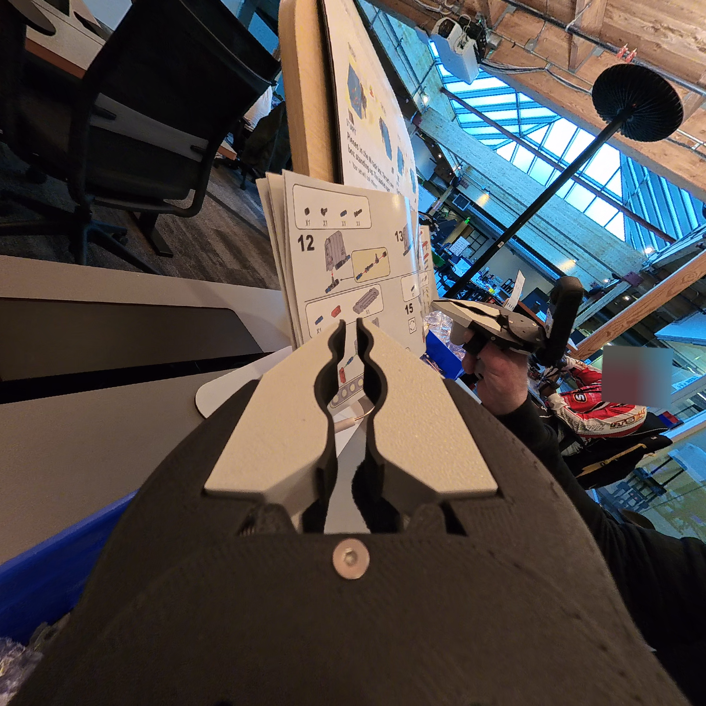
### Seen from the camera, which is farther off, the surface at (542, 102) or the surface at (261, 101)? Reply in plain English.
Of the surface at (542, 102) and the surface at (261, 101), the camera is farther from the surface at (542, 102).

### Depth to the surface at (658, 507), please. Answer in cm. Reply in plain English.
In camera coordinates, the surface at (658, 507) has a depth of 334.6 centimetres.

### What's the range from the camera to the surface at (10, 479) in cm? Reply in plain English.
By my estimate, the surface at (10, 479) is 19.1 centimetres from the camera.

### Tell me how far into the scene the surface at (453, 391) sits, measured from the camera. Answer in cm. Reply in plain English.
The camera sees the surface at (453, 391) at a depth of 9.0 centimetres.

